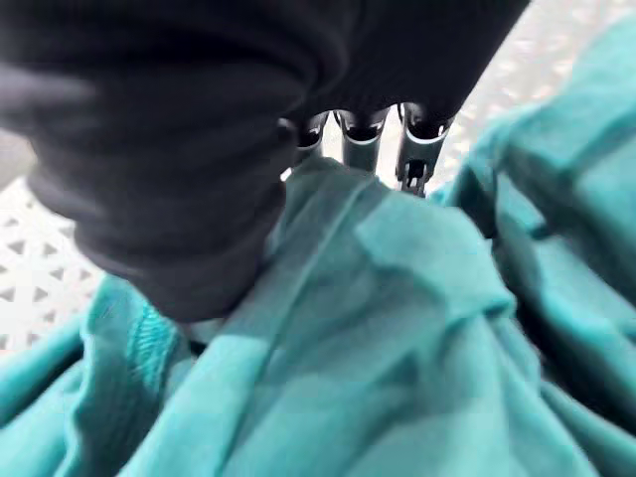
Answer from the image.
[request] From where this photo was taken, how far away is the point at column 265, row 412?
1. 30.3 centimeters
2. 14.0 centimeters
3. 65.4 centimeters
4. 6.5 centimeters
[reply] 4
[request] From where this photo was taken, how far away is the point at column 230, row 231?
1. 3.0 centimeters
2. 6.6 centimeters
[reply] 2
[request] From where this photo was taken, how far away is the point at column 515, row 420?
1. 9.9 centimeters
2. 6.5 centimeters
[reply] 2
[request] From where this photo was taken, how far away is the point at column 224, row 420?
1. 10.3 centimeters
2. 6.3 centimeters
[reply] 2
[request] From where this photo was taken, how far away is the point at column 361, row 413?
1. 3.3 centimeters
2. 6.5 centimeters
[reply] 2
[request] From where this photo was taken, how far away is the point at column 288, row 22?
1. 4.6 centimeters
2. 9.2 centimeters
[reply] 1
